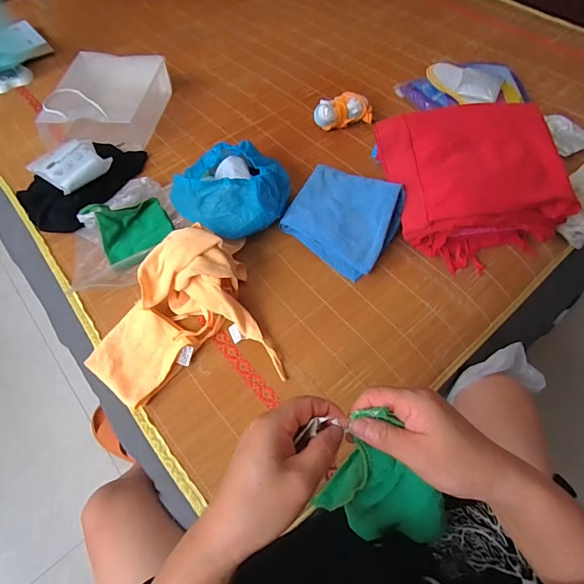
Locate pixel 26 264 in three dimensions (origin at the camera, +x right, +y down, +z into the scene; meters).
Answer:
(-0.534, -0.056, 0.771)

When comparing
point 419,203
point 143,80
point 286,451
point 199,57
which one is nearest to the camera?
point 286,451

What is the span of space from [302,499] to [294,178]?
63.3 cm

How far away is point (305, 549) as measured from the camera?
51.0cm

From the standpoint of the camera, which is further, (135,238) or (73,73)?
(73,73)

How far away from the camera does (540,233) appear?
64.2 centimetres

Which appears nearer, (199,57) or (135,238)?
(135,238)

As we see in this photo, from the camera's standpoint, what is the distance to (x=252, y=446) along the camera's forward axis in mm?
262

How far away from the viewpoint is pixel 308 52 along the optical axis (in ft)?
3.418

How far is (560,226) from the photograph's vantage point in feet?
2.232

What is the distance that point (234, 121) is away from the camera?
881 mm

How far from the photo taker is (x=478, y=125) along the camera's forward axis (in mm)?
648

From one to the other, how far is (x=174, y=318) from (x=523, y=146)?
0.634m

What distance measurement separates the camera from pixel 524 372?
60.1 centimetres

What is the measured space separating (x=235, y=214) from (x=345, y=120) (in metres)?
0.377

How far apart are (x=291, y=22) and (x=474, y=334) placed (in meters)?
1.065

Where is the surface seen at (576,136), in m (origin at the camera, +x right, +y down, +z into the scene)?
(0.583, -0.318, 0.786)

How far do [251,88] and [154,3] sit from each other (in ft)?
1.995

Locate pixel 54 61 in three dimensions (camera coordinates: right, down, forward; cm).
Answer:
(-65.0, -63.0, 104.7)

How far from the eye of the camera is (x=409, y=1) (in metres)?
1.177

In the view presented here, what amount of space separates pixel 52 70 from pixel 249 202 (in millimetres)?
838

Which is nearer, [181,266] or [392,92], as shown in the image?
[181,266]

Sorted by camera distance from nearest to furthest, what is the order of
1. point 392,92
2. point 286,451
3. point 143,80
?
point 286,451, point 143,80, point 392,92
